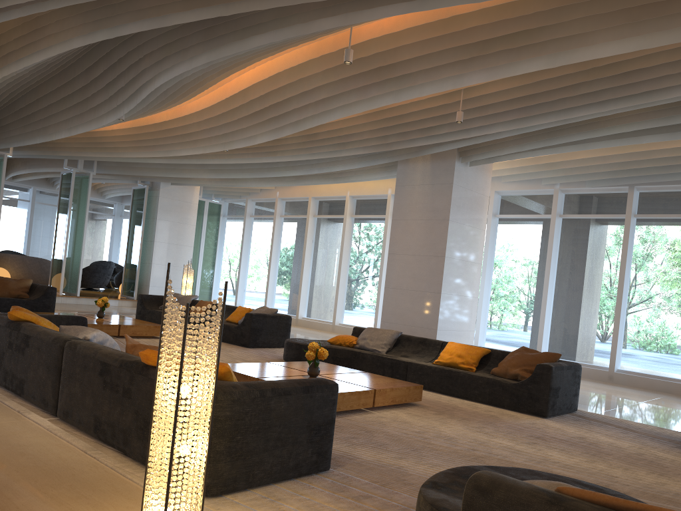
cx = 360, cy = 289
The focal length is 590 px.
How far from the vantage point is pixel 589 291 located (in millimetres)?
11021

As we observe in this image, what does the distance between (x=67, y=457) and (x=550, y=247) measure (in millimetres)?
9693

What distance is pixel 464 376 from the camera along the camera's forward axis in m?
6.93

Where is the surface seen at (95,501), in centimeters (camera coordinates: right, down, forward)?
(-130, 104, 289)

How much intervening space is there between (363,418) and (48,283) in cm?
1322

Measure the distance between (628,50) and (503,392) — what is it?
3.62 metres

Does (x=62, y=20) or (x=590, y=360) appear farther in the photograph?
(x=590, y=360)

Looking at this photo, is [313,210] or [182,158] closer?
[182,158]

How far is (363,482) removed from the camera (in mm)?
3573

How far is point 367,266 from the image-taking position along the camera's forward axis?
48.1 ft

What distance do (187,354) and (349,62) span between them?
4.71 meters

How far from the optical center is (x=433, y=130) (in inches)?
347

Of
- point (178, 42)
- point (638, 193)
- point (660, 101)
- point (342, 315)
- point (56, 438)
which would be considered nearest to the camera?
point (56, 438)

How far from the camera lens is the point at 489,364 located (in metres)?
7.45

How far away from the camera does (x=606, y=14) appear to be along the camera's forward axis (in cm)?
514

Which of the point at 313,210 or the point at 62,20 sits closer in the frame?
the point at 62,20

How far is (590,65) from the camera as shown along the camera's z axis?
642 centimetres

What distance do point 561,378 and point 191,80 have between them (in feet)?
20.8

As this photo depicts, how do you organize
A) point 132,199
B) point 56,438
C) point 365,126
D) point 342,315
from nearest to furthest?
1. point 56,438
2. point 365,126
3. point 342,315
4. point 132,199

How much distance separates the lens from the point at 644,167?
970 centimetres

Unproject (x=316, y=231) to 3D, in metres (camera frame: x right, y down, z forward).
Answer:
(-1.19, -1.56, 15.94)

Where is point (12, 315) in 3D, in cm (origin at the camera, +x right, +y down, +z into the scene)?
(-293, 21, 495)

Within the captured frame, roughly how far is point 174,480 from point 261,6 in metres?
4.27
